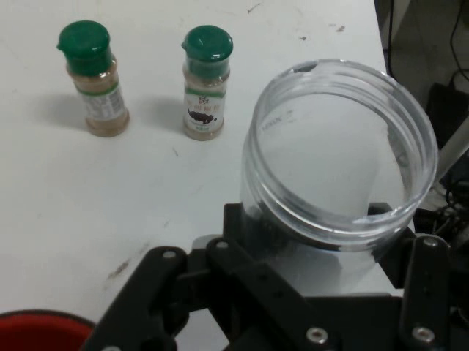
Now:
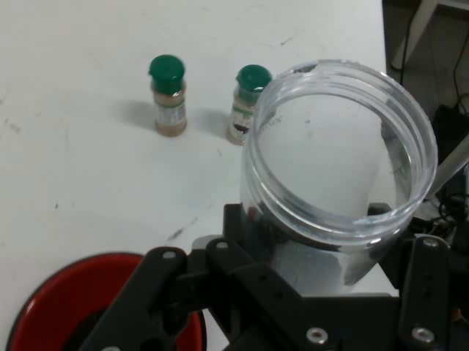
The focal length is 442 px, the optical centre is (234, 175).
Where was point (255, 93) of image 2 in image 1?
[212, 64]
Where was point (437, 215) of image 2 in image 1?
[444, 203]
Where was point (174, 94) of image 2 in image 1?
[100, 75]
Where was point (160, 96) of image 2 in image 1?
[80, 80]
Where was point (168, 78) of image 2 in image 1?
[86, 51]
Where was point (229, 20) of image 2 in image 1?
out of view
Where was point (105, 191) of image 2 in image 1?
[17, 218]
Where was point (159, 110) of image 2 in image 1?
[84, 100]
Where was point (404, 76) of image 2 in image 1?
[392, 57]
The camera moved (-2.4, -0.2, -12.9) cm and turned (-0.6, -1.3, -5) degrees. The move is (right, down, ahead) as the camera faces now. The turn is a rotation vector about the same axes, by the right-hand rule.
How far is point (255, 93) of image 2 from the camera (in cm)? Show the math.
Match in image 1: (212, 64)
Lens distortion: small
Corrected for the turn = (212, 64) rotated by (0.6, 1.3, 5) degrees = (232, 58)
Disparity in y = 58 - 93 = -35 px
Pixels from centre = 58 - 175 = -117 px
Depth = (focal length · move down - pixels from centre · move ahead) / disparity = (442 · (-0.2) - (-117) · (-12.9)) / (-35) = (-88.4 - 1509.3) / (-35) = -1597.7 / (-35) = 45.6 cm
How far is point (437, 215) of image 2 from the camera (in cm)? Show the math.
Match in image 1: (444, 203)
Lens distortion: small
Corrected for the turn = (444, 203) rotated by (0.6, 1.3, 5) degrees = (453, 217)
Disparity in x = 453 - 437 = 16 px
Pixels from centre = 453 - 234 = 219 px
Depth = (focal length · move right - pixels from centre · move ahead) / disparity = (442 · (-2.4) - 219 · (-12.9)) / 16 = (-1060.8 - (-2825.1)) / 16 = 1764.3 / 16 = 110.3 cm
